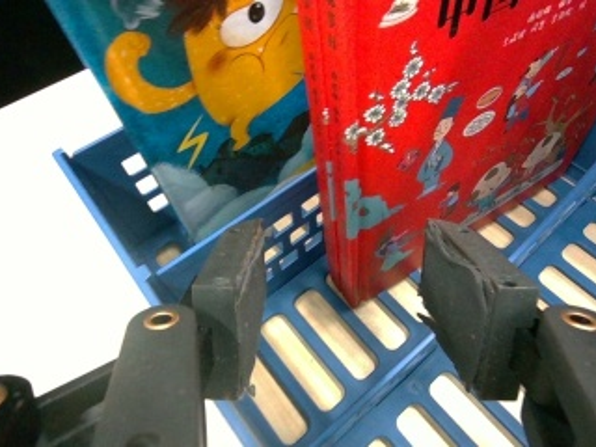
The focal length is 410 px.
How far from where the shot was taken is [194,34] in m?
0.17

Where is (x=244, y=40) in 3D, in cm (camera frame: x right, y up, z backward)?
(-2.3, 8.2, -18.0)

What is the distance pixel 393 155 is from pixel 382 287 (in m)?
0.10

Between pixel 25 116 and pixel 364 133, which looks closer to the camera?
pixel 364 133

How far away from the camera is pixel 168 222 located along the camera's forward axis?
267 millimetres

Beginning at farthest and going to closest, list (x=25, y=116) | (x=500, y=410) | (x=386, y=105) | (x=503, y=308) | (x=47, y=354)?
1. (x=25, y=116)
2. (x=47, y=354)
3. (x=500, y=410)
4. (x=386, y=105)
5. (x=503, y=308)

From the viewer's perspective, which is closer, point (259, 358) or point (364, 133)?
point (364, 133)

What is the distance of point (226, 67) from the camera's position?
0.601 ft

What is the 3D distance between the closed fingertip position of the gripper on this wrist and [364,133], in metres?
0.04

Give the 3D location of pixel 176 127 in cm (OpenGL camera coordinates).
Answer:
(-5.6, 4.4, -18.7)

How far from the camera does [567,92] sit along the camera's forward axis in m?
0.19

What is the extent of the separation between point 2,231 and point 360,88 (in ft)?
0.91

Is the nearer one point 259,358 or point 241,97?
point 241,97

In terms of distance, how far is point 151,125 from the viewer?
0.590 feet

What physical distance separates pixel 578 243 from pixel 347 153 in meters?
0.19

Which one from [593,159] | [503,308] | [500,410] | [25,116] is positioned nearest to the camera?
[503,308]

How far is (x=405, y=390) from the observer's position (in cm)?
20.7

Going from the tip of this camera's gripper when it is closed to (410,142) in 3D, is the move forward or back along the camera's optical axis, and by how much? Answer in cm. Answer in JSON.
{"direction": "forward", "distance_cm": 3.5}

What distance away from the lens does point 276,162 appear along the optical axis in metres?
0.24

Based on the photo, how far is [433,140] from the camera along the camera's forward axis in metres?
0.15

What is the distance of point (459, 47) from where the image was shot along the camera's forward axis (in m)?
0.13

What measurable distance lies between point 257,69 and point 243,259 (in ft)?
0.46

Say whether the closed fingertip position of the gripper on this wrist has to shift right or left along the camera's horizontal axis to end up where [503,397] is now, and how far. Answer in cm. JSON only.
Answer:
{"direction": "right", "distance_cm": 2.7}

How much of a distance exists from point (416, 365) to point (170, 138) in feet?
0.55

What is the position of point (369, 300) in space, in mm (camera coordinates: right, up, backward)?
(42, -45, -236)

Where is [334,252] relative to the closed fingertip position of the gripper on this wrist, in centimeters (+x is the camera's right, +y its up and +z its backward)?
(0.6, -0.8, -8.8)

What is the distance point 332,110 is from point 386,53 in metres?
0.02
